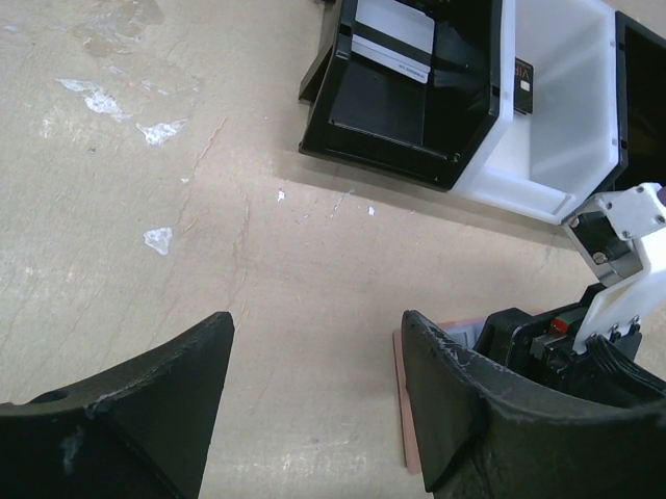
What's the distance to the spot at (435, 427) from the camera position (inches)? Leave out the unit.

3.9

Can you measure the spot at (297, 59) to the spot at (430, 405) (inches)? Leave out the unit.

10.9

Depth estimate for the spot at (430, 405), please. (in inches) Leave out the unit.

4.1

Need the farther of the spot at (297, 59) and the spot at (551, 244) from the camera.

spot at (551, 244)

